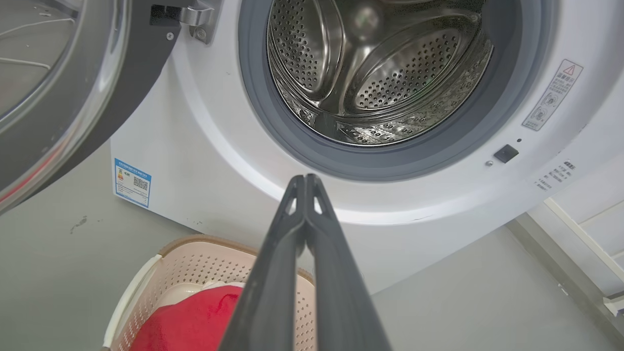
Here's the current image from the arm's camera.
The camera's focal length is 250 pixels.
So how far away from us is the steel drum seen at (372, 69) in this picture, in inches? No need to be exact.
About 26in
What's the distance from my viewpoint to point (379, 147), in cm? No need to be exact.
About 44cm
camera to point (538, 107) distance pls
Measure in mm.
About 287mm
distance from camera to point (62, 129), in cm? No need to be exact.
About 14cm
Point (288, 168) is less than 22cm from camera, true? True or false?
False
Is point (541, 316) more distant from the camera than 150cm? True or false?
False
